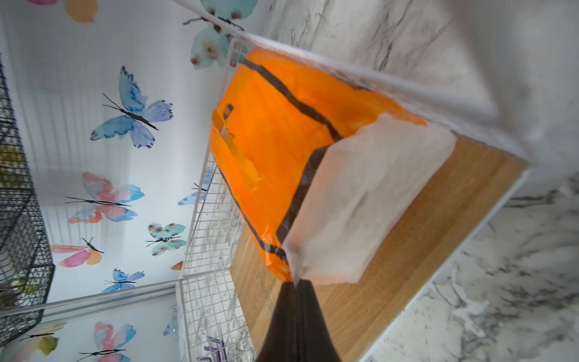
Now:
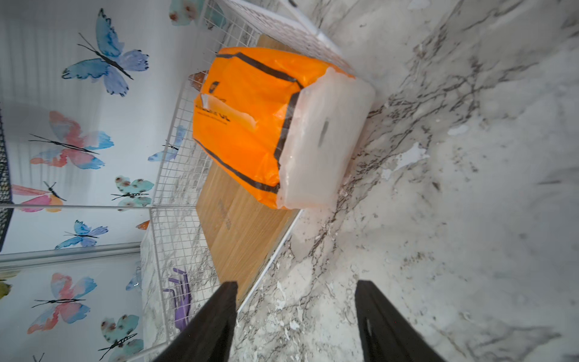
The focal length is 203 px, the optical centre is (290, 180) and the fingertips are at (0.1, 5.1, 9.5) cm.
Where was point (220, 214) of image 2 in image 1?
[261, 292]
